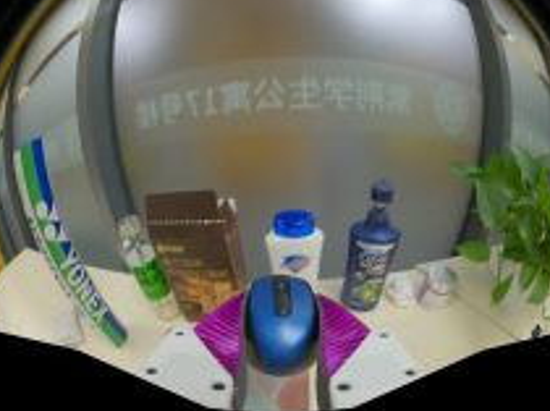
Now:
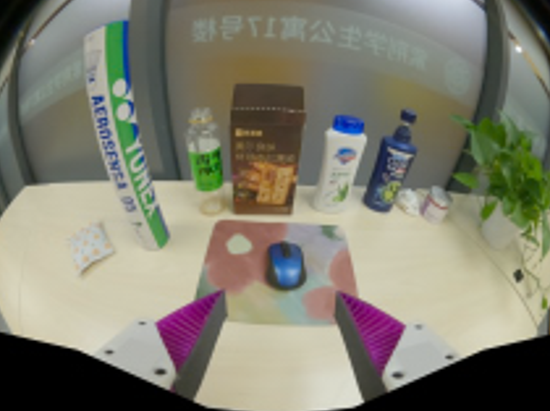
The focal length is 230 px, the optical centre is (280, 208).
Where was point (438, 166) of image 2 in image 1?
[443, 226]
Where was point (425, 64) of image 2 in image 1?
[409, 104]
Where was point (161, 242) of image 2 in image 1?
[117, 342]
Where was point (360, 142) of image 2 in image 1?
[313, 244]
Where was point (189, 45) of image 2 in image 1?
[136, 132]
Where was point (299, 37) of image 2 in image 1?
[244, 107]
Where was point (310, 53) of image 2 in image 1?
[259, 125]
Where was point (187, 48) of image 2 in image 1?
[135, 135]
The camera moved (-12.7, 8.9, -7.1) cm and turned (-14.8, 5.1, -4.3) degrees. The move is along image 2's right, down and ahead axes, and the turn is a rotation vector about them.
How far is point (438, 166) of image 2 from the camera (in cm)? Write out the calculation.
Same point in image 1: (443, 226)
Lens distortion: too large to triangulate
Depth ≈ 64.0 cm
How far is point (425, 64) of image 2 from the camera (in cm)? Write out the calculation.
Same point in image 1: (409, 104)
Lens distortion: too large to triangulate
Depth ≈ 41.8 cm
